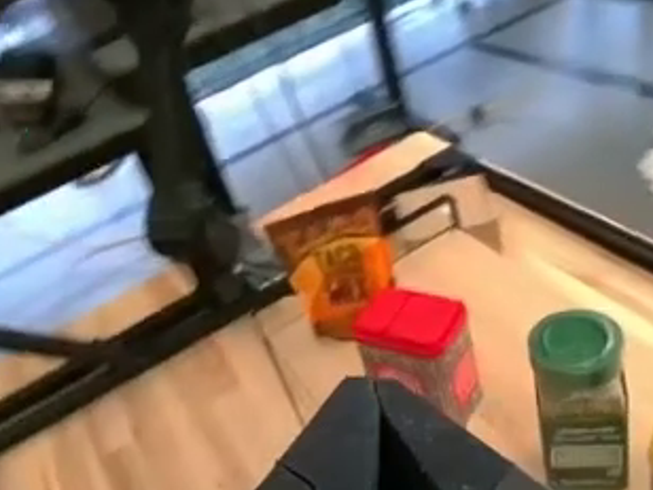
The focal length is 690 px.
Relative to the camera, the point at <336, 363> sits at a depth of 20.7 inches.
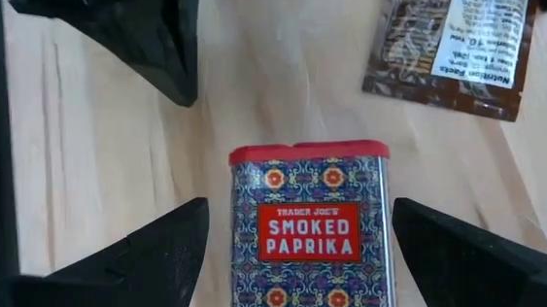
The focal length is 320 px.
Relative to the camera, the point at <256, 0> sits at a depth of 7.6 inches.
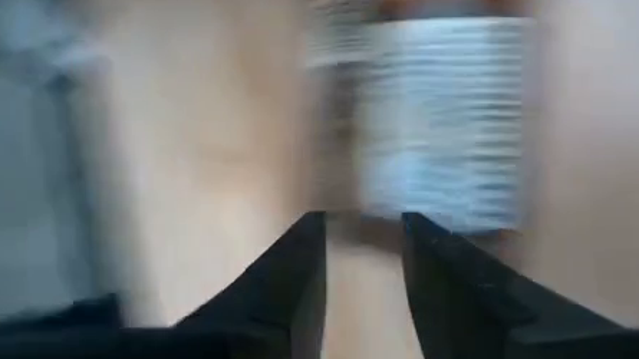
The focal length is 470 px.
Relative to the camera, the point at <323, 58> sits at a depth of 7.4 inches.
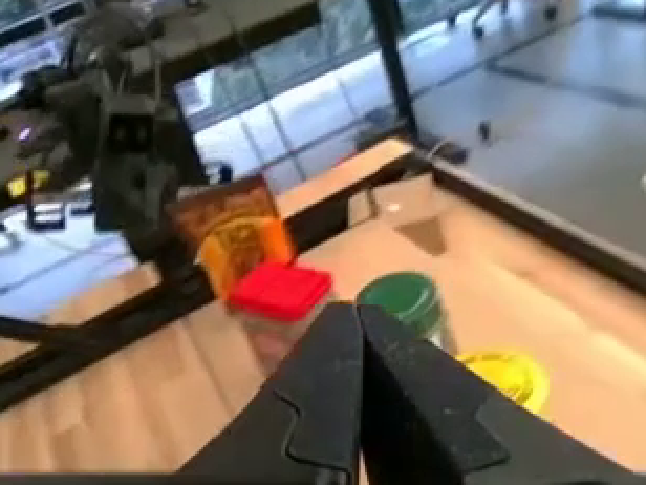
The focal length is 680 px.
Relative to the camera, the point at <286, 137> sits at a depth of 129.4 inches.
